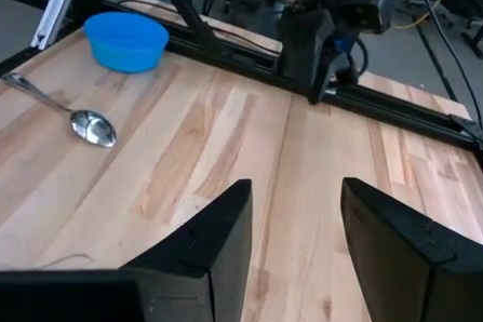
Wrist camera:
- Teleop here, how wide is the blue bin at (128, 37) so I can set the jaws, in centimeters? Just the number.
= 10.4
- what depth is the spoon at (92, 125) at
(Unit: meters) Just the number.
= 0.414
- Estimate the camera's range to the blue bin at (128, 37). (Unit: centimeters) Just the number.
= 56.1
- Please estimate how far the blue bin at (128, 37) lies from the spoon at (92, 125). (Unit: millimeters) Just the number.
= 209
